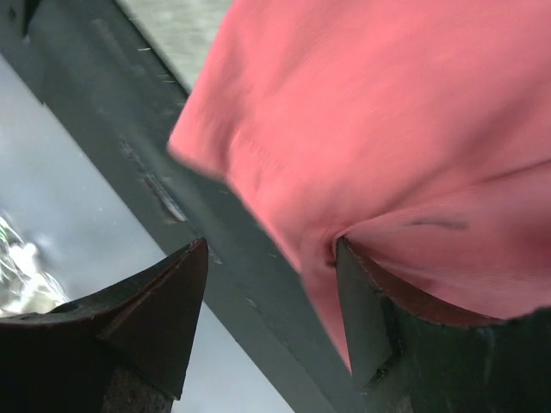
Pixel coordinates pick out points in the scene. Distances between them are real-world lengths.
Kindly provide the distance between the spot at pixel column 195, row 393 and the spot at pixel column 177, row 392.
Roughly 0.339 metres in a straight line.
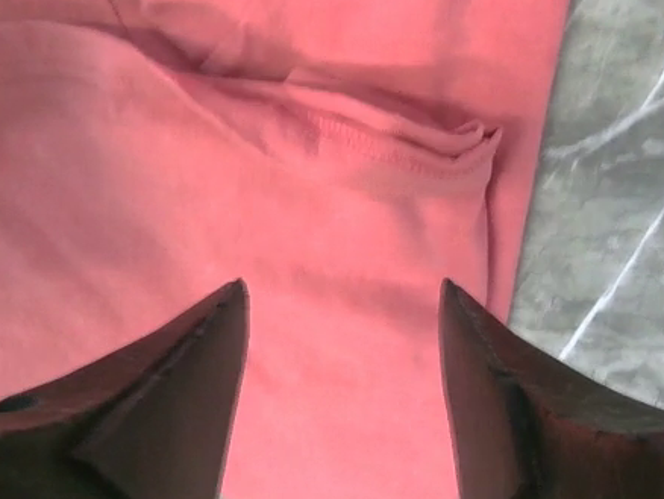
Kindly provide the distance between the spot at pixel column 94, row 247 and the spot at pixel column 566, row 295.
Roughly 0.186 metres in a straight line.
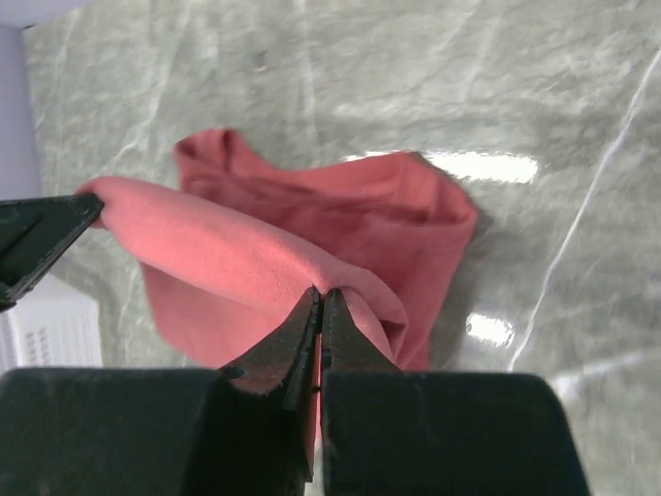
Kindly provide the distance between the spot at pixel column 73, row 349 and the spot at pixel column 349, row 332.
Roughly 0.569 metres in a straight line.
